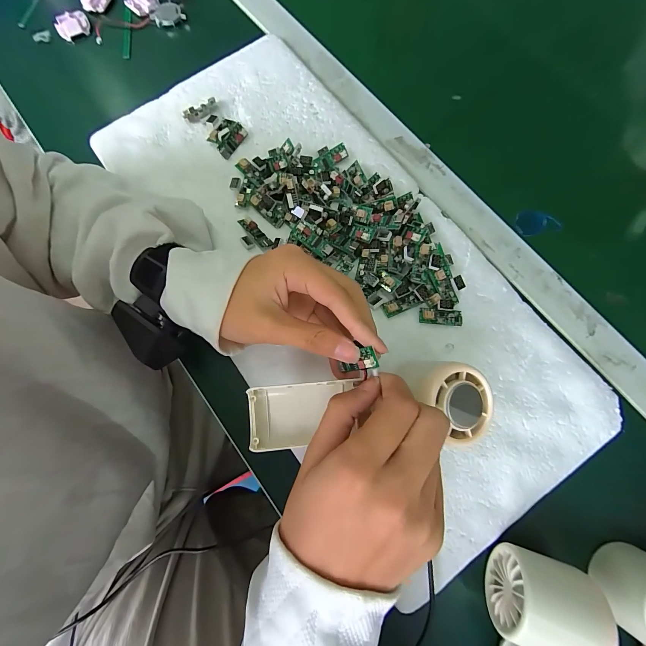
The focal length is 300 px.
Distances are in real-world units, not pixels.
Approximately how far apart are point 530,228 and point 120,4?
0.57 metres

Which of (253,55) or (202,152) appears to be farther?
(253,55)

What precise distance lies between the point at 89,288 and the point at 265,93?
0.905ft

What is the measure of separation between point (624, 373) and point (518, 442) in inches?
4.81

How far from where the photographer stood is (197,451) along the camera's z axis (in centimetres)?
38.6

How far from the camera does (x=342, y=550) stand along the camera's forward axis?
0.15 meters

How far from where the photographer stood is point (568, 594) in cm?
20.3

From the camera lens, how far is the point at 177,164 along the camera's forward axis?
0.32 meters

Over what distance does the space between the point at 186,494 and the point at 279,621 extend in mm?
260

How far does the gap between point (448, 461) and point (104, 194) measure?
0.36m

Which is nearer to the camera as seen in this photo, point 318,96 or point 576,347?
point 576,347

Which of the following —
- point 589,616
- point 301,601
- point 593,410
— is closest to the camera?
point 301,601

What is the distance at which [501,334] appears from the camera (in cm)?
27.4

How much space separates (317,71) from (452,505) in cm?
47.4

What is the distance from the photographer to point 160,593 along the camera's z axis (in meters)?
0.28

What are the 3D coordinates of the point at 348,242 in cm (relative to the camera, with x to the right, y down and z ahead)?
(2.4, -7.6, 28.2)

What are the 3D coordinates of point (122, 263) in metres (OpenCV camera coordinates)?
(-0.154, -0.045, 0.231)

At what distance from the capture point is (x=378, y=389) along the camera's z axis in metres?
0.19

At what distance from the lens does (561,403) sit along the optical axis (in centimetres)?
25.7

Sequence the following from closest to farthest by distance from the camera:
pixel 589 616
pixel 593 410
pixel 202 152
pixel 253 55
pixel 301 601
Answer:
pixel 301 601 < pixel 589 616 < pixel 593 410 < pixel 202 152 < pixel 253 55

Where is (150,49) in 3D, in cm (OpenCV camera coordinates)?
(-22.3, -35.3, 38.9)

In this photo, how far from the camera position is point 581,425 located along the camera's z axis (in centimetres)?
25.2
